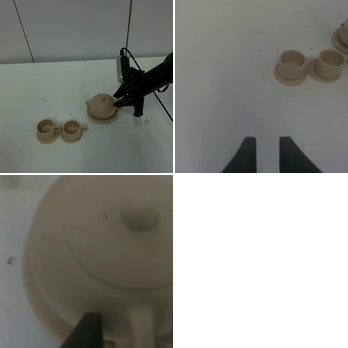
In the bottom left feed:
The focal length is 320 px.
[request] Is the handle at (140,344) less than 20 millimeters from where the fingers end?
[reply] Yes
